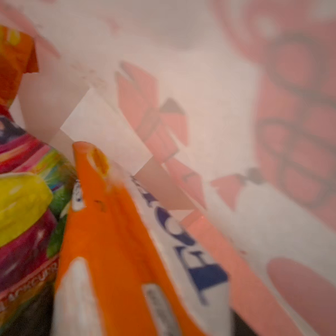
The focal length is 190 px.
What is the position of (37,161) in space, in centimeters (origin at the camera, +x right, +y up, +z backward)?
(-7.1, 0.4, -9.0)

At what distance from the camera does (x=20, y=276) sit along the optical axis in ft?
0.227

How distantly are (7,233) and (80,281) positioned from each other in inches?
1.79

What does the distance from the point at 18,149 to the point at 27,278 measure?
6.1 cm

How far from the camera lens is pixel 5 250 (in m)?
0.068

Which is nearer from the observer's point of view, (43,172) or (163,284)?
(163,284)

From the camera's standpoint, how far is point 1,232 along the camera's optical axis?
0.069m

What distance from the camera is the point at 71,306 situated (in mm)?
54

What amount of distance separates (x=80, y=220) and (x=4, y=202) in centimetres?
3.9

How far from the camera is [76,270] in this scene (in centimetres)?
6.0

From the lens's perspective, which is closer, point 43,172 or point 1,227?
point 1,227

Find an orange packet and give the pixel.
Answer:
(113,247)

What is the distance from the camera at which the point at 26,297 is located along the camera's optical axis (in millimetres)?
69

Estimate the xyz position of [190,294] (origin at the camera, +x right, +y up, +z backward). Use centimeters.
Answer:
(0.7, -4.2, -6.7)

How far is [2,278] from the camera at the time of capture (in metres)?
0.064

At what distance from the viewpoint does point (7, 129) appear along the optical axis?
0.084 metres
